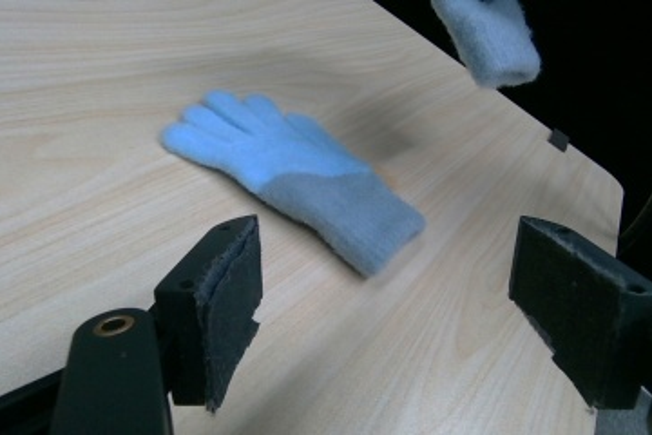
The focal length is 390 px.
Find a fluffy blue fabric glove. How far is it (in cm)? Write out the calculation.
Location: (268, 147)
Edges: (195, 105), (406, 240)
Size in pixels = √((406 - 195)² + (240 - 105)²) = 250 px
Real size ≈ 13.0 cm
Depth = focal length · real size / size in pixels = 390 · 13.0 / 250 = 20.3 cm
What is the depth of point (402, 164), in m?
0.263
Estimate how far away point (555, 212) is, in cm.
30.7
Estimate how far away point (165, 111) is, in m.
0.203
